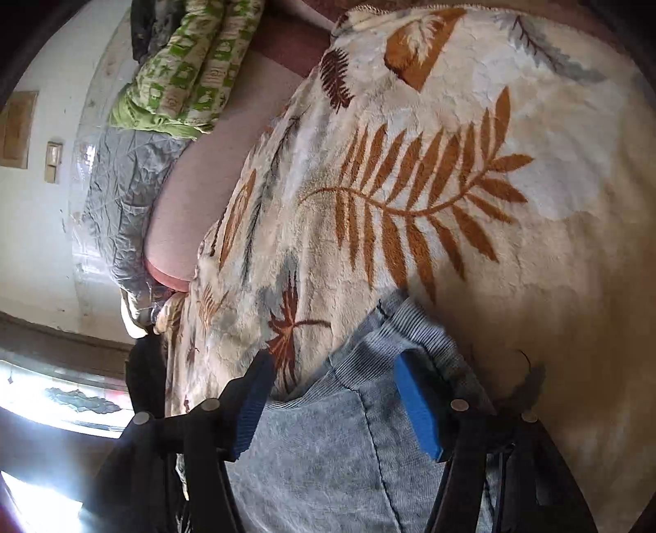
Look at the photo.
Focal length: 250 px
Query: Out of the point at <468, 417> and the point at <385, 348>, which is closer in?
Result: point at <468, 417>
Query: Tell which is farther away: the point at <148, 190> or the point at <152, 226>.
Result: point at <152, 226>
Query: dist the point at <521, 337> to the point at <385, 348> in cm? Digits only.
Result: 6.5
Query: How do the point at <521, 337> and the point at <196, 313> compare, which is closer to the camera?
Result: point at <521, 337>
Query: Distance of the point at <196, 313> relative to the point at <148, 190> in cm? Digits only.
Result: 32.0
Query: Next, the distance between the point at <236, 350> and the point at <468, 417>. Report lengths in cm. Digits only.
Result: 25.9
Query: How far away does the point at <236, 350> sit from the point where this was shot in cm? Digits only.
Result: 27.2
